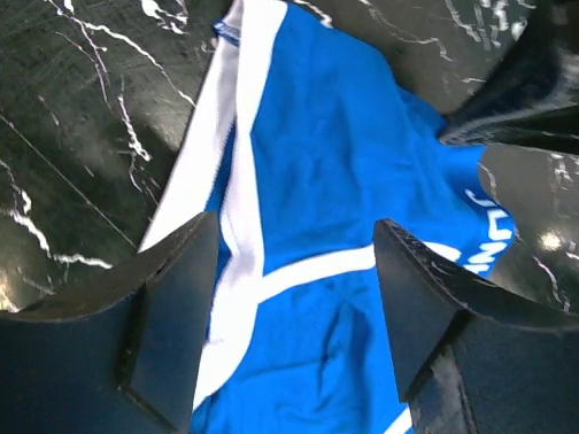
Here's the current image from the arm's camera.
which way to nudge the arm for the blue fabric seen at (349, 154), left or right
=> Right.
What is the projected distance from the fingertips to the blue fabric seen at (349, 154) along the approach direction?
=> 6.0 centimetres.
